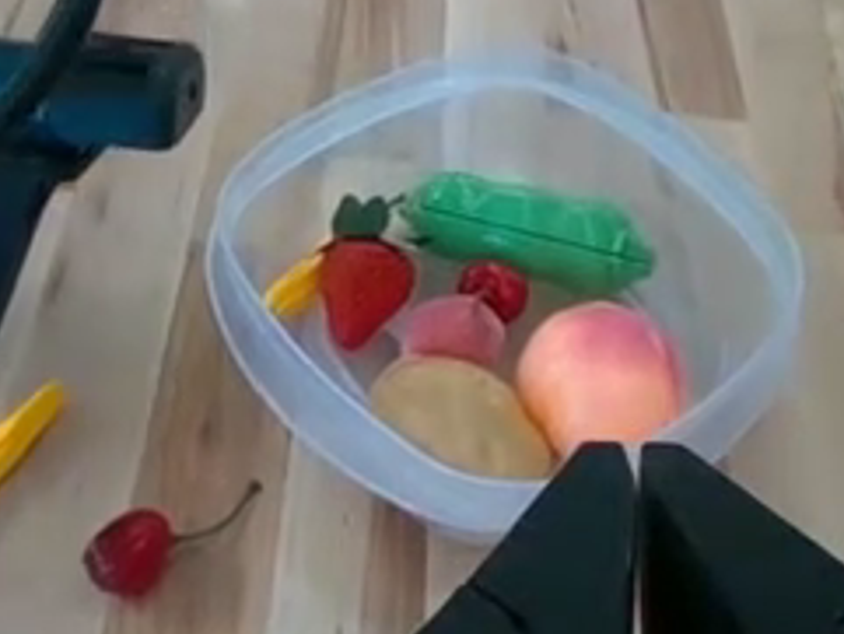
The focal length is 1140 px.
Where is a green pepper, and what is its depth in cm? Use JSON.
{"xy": [523, 222], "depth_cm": 39.0}
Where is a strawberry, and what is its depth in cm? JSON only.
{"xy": [365, 292], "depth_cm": 36.4}
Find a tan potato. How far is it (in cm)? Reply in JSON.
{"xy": [446, 408], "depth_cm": 32.9}
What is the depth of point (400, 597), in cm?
33.2
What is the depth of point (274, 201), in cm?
41.7
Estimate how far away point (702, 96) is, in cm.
49.7
